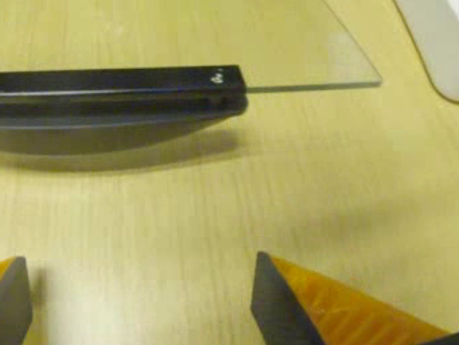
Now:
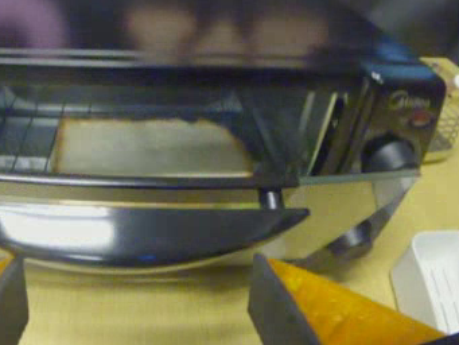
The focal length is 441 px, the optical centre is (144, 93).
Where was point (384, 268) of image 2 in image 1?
out of view
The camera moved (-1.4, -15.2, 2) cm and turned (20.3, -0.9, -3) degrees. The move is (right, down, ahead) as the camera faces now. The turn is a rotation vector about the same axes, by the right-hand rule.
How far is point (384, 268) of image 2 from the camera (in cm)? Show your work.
Match in image 1: out of view, so can't triangulate
Depth by eye ≈ 29.0 cm
